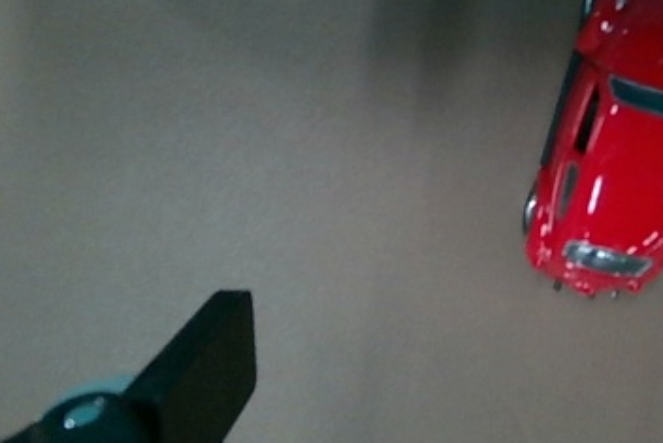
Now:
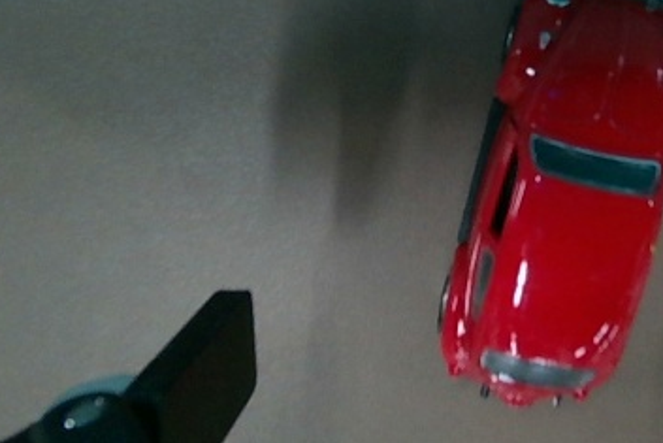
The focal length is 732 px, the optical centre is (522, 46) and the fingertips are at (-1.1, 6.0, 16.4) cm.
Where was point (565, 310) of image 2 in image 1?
[631, 213]
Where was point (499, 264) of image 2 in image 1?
[582, 174]
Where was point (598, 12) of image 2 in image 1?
out of view
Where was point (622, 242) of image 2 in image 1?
out of view
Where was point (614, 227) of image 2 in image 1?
out of view
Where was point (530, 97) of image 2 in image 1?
[607, 47]
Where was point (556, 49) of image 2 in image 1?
[629, 11]
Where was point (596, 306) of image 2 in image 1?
[655, 210]
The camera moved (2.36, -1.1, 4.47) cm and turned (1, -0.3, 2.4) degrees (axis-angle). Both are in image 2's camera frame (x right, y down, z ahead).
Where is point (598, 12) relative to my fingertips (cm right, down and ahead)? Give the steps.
Same point in image 1: out of view, so can't triangulate
Estimated depth ≈ 17.6 cm
Right of the camera = (x - centre x) × depth / focal length = (598 - 522) × 17.6 / 732 = 1.8 cm
Down from the camera = (y - centre y) × depth / focal length = (12 - 46) × 17.6 / 732 = -0.8 cm
From the fingertips = (right, down, depth) - fingertips = (1.8, -0.8, 17.6) - (-1.1, 6.0, 16.4) = (2.9, -6.8, 1.2) cm
Is that point where the fingertips would close? no
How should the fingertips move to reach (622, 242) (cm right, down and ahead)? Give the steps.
Same point in image 1: out of view, so can't triangulate
Estimated depth ≈ 16.3 cm
Right of the camera = (x - centre x) × depth / focal length = (622 - 522) × 16.3 / 732 = 2.2 cm
Down from the camera = (y - centre y) × depth / focal length = (242 - 46) × 16.3 / 732 = 4.4 cm
From the fingertips = (right, down, depth) - fingertips = (2.2, 4.4, 16.3) - (-1.1, 6.0, 16.4) = (3.3, -1.6, -0.1) cm
Is that point where the fingertips would close? maybe
